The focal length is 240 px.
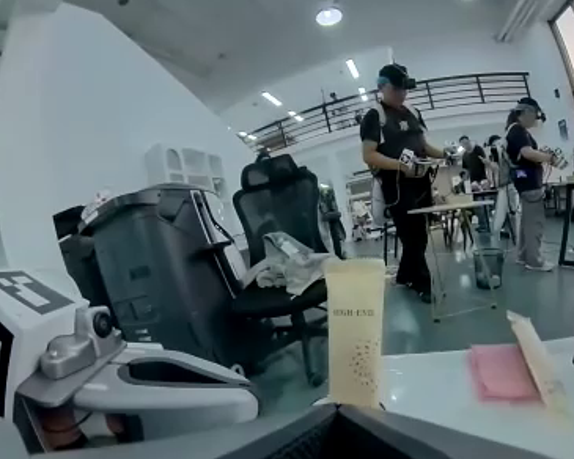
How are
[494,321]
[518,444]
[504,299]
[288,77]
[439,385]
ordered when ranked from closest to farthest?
[518,444] → [439,385] → [494,321] → [504,299] → [288,77]

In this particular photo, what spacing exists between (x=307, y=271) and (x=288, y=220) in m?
0.439

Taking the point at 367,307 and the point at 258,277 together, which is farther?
the point at 258,277

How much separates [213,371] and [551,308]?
5.467ft

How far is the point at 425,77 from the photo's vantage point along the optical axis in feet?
15.175

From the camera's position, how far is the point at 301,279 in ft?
3.308

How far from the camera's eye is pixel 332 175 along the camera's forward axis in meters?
5.240

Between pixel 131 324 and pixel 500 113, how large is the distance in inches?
268.09

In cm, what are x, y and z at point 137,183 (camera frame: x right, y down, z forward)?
(-149.1, -50.9, 235.5)

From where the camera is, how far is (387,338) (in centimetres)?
110.8

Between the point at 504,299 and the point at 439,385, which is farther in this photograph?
the point at 504,299

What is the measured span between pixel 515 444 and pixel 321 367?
3.352ft

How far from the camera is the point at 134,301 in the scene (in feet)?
3.305

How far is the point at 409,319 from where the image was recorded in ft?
4.007

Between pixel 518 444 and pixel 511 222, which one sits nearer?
pixel 518 444

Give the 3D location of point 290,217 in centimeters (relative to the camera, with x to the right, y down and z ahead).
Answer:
(1.7, -6.7, 138.7)

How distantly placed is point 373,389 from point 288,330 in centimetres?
129.9

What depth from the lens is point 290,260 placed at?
1145 millimetres

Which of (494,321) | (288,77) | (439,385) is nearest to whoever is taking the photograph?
(439,385)

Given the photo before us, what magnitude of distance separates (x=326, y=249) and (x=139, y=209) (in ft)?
3.025

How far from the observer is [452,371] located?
8.87 inches

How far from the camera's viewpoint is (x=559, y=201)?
252.6 cm

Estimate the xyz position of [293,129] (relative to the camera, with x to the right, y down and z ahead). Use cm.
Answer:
(9.2, -233.1, 565.4)
